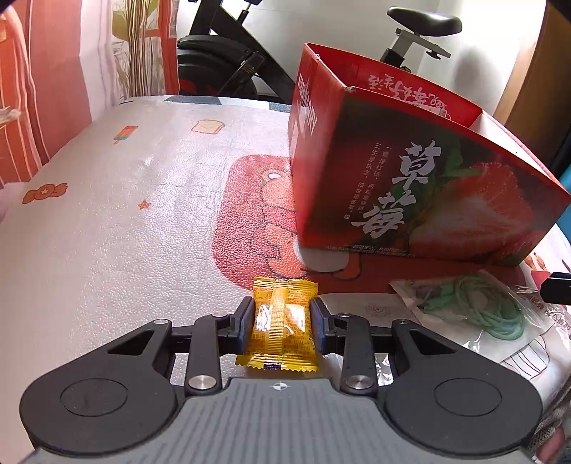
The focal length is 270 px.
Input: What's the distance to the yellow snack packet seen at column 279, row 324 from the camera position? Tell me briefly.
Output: 13.1 centimetres or so.
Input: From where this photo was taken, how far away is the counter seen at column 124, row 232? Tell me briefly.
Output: 18.7 centimetres, roughly.
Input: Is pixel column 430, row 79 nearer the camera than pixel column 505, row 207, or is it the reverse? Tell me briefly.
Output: Pixel column 505, row 207 sits closer.
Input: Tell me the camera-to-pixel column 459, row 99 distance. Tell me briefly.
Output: Maybe 29.2 centimetres.
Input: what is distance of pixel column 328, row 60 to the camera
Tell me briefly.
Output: Approximately 27.5 centimetres.
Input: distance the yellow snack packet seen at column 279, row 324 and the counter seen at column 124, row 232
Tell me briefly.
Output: Approximately 14.5 centimetres.
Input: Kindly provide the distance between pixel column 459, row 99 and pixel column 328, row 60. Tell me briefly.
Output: Approximately 21.0 centimetres.
